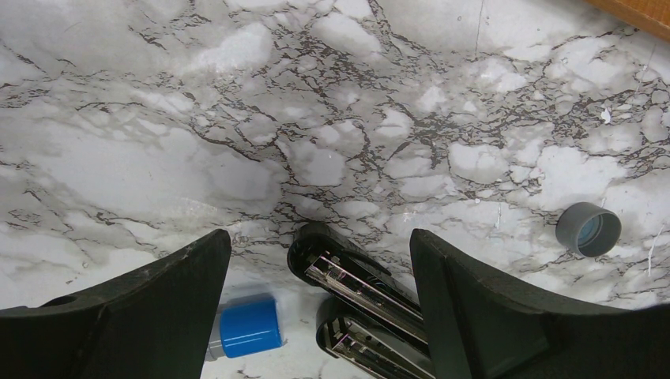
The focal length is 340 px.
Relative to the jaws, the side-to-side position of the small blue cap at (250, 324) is 4.1 cm to the left.
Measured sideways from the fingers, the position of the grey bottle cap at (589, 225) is 17.4 cm to the right.
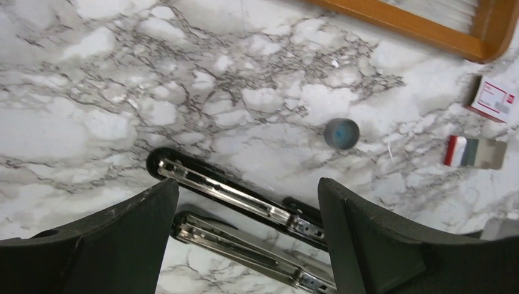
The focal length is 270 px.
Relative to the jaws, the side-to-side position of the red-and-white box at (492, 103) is 29.2 cm to the right.
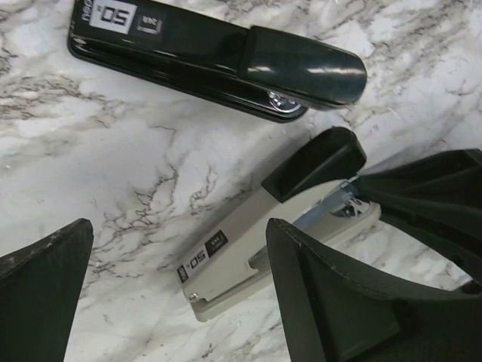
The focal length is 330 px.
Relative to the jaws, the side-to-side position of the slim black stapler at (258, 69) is 3.7 cm to the right.
